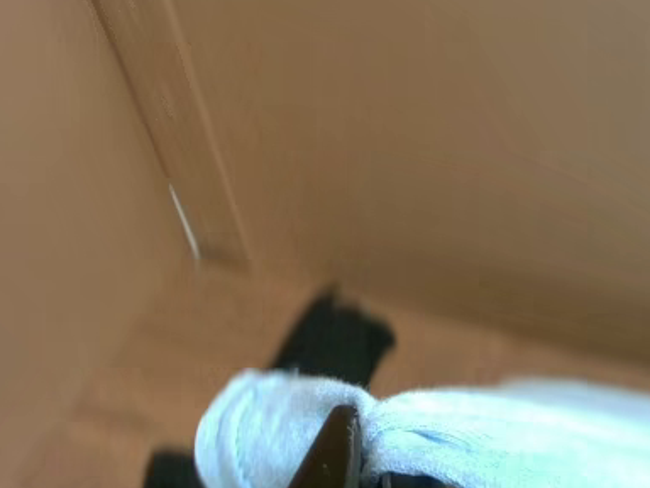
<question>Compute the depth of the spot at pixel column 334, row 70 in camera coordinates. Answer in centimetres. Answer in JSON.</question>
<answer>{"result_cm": 52.7}</answer>
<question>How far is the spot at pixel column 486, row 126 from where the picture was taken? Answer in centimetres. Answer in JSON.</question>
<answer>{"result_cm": 50.7}</answer>
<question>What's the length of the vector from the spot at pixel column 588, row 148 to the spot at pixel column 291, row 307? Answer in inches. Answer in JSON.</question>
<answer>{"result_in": 18.1}</answer>
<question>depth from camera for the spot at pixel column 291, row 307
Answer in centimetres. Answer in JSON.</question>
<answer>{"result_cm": 79.5}</answer>
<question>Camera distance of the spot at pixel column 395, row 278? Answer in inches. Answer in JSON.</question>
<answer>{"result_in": 28.6}</answer>
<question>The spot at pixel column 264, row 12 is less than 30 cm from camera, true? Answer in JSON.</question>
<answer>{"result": false}</answer>
